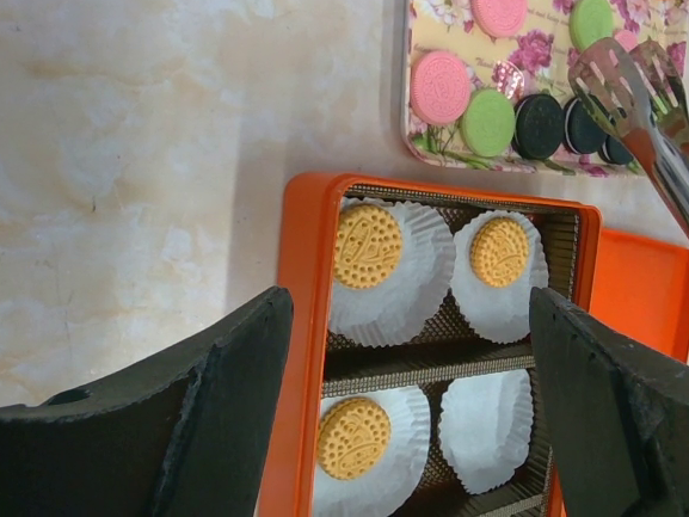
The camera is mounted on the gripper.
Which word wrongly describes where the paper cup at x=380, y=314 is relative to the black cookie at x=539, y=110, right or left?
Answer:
right
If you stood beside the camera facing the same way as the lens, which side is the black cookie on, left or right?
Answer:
right
